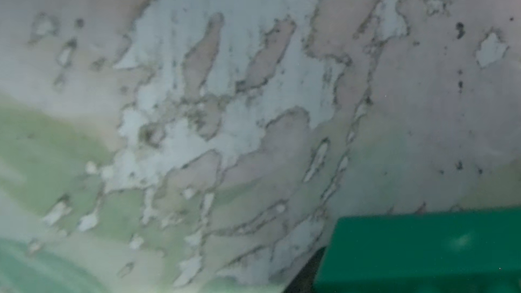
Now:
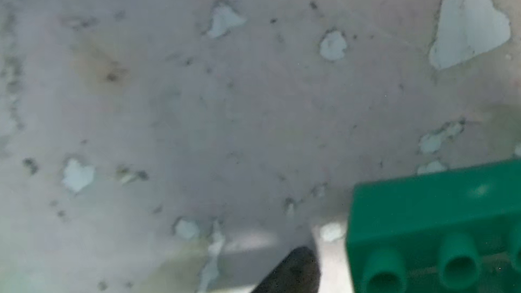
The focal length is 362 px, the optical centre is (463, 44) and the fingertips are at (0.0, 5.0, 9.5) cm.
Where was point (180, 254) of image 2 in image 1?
out of view
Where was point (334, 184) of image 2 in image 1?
out of view
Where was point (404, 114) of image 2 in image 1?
out of view
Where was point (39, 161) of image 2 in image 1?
[468, 27]
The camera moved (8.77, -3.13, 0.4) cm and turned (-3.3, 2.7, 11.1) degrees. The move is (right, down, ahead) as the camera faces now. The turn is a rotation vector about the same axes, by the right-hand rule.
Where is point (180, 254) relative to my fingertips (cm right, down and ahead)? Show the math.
In image 1: out of view, so can't triangulate
Depth ≈ 8.9 cm
Right of the camera ≈ -7.0 cm
Down from the camera ≈ 4.8 cm
From the fingertips = (right, down, depth) - fingertips = (-7.0, 4.8, 8.9) - (0.0, 5.0, 9.5) = (-7.0, -0.2, -0.6) cm
Would closing now pinch that exact spot? no
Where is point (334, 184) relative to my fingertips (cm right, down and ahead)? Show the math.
In image 1: out of view, so can't triangulate
Depth ≈ 9.1 cm
Right of the camera ≈ -3.2 cm
Down from the camera ≈ 3.3 cm
From the fingertips = (right, down, depth) - fingertips = (-3.2, 3.3, 9.1) - (0.0, 5.0, 9.5) = (-3.2, -1.7, -0.4) cm
Would closing now pinch that exact spot? maybe
